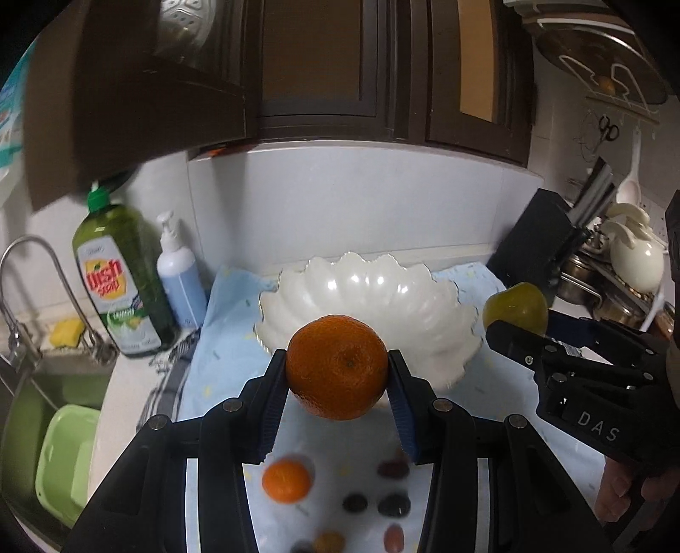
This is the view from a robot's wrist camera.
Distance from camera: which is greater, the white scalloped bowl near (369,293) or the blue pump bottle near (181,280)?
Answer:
white scalloped bowl
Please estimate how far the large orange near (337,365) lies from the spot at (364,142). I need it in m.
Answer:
0.401
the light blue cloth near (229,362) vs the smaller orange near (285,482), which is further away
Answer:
light blue cloth
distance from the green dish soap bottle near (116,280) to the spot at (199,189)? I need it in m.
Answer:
0.172
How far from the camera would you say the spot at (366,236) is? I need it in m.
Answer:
0.444
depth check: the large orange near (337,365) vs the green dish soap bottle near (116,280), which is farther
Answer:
green dish soap bottle
